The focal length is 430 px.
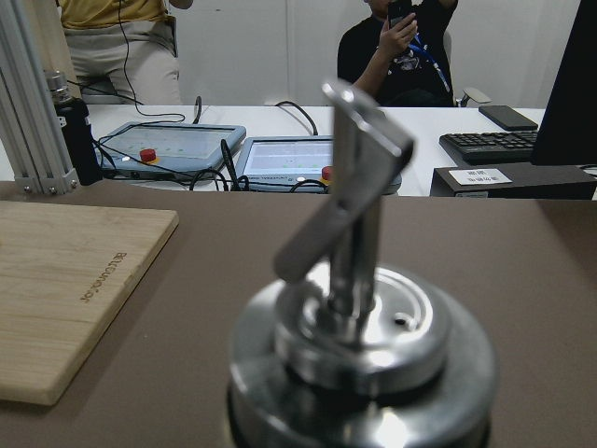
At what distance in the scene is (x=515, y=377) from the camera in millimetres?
308

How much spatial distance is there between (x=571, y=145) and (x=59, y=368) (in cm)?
59.0

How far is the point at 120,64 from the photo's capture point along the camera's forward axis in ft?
4.629

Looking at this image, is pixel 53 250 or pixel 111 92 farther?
pixel 111 92

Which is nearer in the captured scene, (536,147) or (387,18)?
(536,147)

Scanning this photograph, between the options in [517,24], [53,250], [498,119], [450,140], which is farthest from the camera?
[517,24]

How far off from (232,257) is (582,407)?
12.08 inches

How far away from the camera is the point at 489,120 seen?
1048 millimetres

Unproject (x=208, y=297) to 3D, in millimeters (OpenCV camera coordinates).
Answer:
(-81, 66, 382)

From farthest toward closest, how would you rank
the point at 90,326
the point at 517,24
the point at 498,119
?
the point at 517,24, the point at 498,119, the point at 90,326

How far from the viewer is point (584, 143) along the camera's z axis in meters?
0.534

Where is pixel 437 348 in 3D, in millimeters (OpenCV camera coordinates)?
(60, 55, 187)

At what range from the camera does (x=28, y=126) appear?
1.622ft

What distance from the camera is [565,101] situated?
1.638 ft

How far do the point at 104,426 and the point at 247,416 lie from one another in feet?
0.467

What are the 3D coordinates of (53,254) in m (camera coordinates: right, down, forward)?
(-0.236, 0.030, 0.412)

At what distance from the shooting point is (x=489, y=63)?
2217 millimetres

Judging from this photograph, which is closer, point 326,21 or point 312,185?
point 312,185

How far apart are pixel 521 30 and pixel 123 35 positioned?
1854 millimetres

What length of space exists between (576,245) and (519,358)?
0.622ft

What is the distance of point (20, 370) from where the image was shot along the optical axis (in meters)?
0.298

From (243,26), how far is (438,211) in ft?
6.606

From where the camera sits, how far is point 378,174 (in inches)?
6.07
